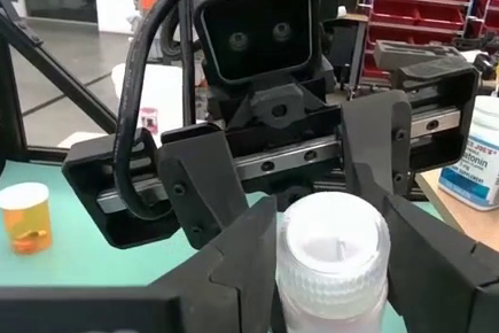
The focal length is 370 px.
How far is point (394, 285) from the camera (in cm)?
9.4
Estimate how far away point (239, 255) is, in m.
0.069
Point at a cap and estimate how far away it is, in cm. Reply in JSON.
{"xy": [330, 248], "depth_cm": 9.6}
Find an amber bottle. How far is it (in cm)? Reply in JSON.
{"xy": [21, 219], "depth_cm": 38.5}
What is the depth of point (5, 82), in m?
0.494
